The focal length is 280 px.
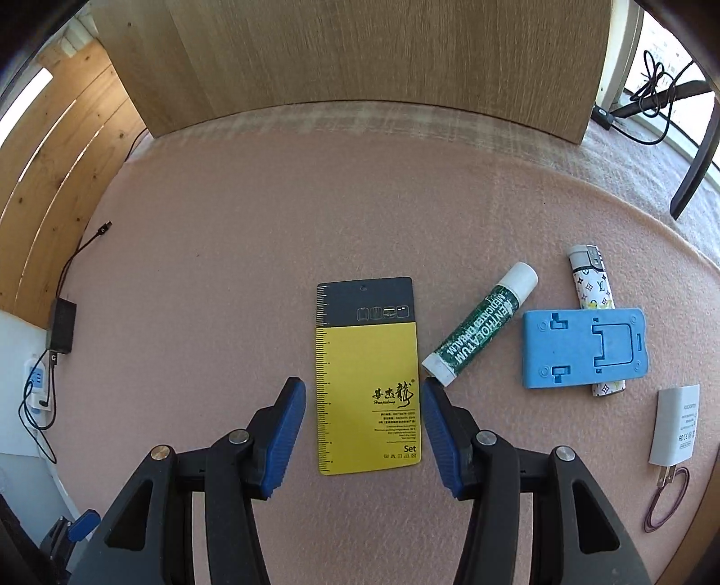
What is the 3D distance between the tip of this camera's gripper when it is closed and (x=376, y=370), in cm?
1.1

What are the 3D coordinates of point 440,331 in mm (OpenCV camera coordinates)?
(38, 9, 131)

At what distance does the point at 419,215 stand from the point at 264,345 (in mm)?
114

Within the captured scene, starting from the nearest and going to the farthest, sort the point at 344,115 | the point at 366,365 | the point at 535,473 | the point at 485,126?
the point at 535,473
the point at 366,365
the point at 485,126
the point at 344,115

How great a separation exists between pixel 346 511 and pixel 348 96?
0.30 meters

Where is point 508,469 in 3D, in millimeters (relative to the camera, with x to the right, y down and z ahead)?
(41, 44, 61)

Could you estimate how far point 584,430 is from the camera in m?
0.10

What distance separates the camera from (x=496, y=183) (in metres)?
0.15

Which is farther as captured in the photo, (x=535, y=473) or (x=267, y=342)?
(x=267, y=342)

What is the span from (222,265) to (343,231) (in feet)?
0.28

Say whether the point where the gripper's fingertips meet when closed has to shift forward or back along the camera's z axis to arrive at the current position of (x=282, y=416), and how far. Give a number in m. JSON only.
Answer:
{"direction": "back", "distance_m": 0.040}

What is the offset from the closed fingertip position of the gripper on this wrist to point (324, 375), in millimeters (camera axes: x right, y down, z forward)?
(-20, -5, 6)

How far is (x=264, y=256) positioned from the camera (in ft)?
0.54

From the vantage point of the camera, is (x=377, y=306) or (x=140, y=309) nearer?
(x=377, y=306)

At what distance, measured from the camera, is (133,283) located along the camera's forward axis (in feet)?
0.63

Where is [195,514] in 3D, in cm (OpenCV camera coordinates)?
(-11.4, 13.8, 12.6)

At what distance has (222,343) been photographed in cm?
15.4

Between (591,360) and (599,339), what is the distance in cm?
1.1

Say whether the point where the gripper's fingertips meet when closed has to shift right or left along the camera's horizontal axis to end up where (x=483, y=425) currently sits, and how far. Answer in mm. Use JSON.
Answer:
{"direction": "right", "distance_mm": 56}

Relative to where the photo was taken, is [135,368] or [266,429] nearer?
[266,429]

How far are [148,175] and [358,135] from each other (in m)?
0.29

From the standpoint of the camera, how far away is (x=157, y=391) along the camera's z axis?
15.6 centimetres

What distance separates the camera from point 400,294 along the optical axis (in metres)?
0.14

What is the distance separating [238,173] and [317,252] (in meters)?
0.12

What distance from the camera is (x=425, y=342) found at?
131 mm

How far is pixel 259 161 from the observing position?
19.4 centimetres

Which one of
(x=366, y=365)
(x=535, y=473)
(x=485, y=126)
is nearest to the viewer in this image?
(x=535, y=473)
